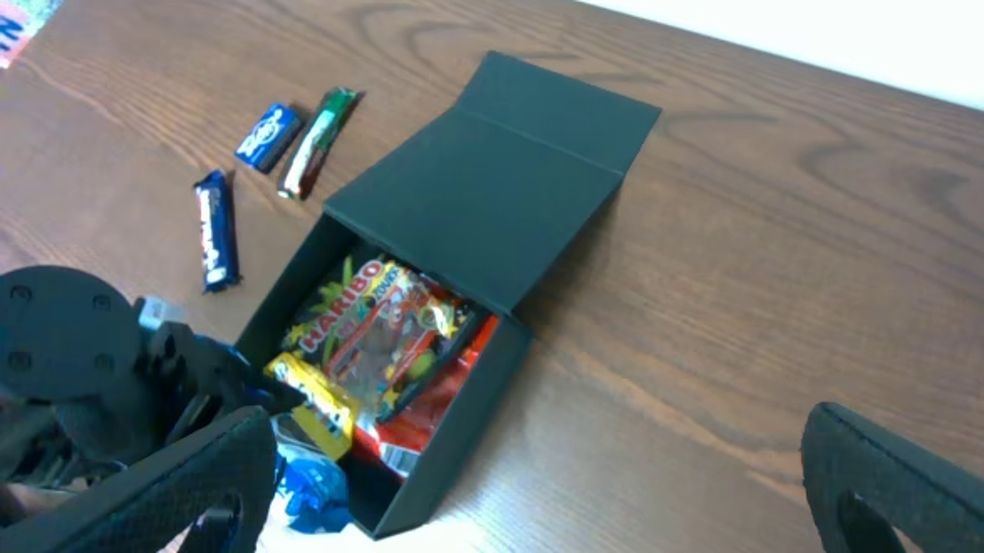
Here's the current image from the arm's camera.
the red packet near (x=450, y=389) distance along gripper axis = 26.4 centimeters
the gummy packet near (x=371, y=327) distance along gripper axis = 30.8 centimeters
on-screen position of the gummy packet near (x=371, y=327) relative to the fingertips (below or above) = above
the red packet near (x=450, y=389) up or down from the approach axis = down
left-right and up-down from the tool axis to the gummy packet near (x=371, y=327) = left: 13.4 centimeters; down: 17.4 centimeters
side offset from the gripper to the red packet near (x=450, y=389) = left: 6.4 centimeters
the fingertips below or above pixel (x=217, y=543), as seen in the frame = above
